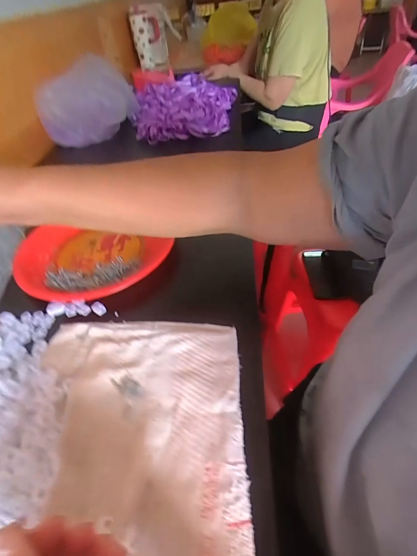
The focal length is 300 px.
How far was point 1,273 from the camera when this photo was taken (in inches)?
17.24

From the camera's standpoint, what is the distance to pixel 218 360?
306mm

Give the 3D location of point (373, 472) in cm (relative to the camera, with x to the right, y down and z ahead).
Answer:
(11.2, 13.2, 20.0)

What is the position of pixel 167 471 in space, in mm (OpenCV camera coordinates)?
(-34, 157, 241)

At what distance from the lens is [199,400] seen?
0.28 m

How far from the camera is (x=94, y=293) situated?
1.199 feet

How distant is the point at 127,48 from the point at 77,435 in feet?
5.18

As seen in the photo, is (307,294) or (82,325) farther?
(307,294)

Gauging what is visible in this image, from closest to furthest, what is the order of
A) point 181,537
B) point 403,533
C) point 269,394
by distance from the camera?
1. point 403,533
2. point 181,537
3. point 269,394

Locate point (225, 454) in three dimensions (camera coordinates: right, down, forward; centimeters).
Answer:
(1.4, 14.4, 24.1)

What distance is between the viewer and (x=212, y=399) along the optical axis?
0.907ft

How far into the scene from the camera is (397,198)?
20.2cm

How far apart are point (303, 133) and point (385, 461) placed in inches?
49.17

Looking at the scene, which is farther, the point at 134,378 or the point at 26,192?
the point at 134,378

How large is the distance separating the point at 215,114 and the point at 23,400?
0.78m

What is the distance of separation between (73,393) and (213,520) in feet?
0.54

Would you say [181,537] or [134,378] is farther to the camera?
[134,378]

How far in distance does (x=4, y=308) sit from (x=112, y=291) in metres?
0.16

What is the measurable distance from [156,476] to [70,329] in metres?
0.19

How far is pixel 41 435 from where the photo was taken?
0.847ft

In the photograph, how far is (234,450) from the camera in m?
0.24

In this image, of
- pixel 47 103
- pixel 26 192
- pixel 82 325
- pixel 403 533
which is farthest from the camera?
pixel 47 103

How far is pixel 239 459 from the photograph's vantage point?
0.789 feet
